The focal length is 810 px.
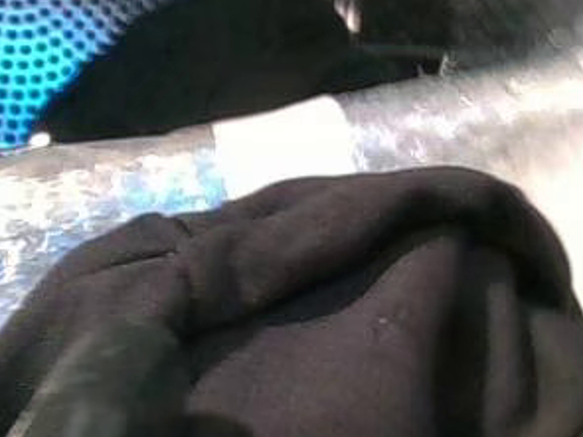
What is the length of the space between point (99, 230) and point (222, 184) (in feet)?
0.099

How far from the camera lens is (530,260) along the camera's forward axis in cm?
13.9

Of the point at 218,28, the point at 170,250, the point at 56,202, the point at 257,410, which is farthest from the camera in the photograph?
the point at 218,28

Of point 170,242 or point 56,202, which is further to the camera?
point 56,202

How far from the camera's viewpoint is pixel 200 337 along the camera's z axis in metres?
0.124

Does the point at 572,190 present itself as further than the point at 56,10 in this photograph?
No

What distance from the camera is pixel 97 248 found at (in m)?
0.135

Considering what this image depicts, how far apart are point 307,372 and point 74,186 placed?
0.090m

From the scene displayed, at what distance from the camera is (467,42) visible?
36.2 cm

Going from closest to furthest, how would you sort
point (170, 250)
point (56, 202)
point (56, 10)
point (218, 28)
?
point (170, 250)
point (56, 202)
point (218, 28)
point (56, 10)

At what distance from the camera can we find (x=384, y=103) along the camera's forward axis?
0.693 feet

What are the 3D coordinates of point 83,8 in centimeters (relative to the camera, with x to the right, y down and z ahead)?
(-18.3, -18.4, 72.8)

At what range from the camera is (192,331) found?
12.3 centimetres

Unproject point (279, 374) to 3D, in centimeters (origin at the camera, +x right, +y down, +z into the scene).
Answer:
(-0.2, 2.3, 11.5)

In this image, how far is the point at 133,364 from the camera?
0.274 ft

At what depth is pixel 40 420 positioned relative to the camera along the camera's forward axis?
0.227 ft

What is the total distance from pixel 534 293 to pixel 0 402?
90mm

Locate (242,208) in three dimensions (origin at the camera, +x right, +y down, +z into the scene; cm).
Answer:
(-0.9, -0.2, 14.1)

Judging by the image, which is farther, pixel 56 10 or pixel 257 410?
pixel 56 10

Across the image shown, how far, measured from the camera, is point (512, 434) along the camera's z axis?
0.115 m

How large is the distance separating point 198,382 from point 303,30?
0.971ft

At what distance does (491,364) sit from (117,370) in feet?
0.213

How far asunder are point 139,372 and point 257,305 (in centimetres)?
4.5
